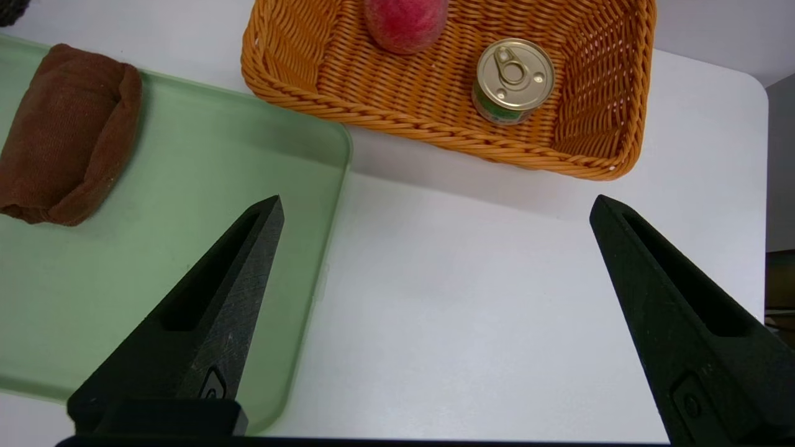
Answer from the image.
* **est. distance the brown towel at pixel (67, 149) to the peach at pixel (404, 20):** 26.2 centimetres
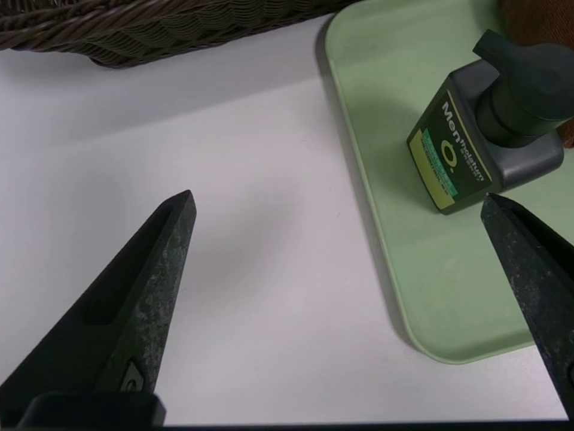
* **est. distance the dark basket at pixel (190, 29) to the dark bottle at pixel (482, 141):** 19.9 centimetres
